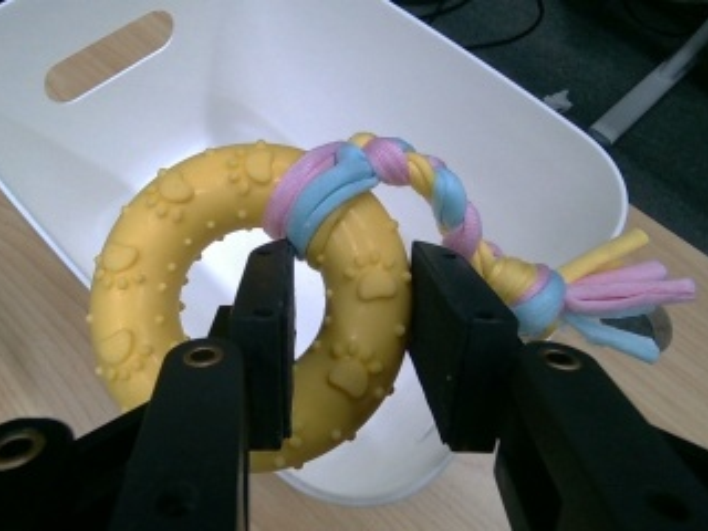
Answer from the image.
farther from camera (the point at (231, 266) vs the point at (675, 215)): The point at (675, 215)
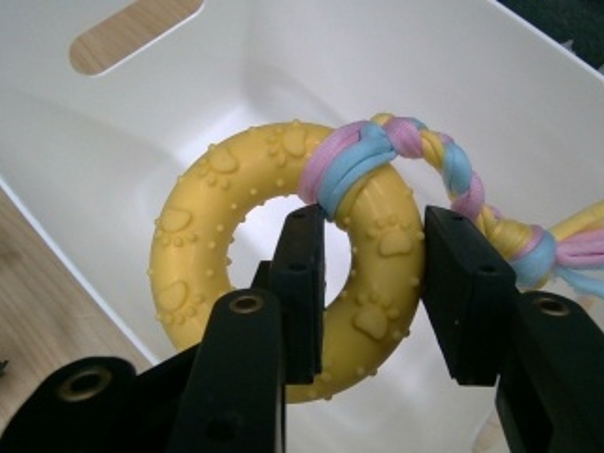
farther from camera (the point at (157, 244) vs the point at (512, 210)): The point at (512, 210)
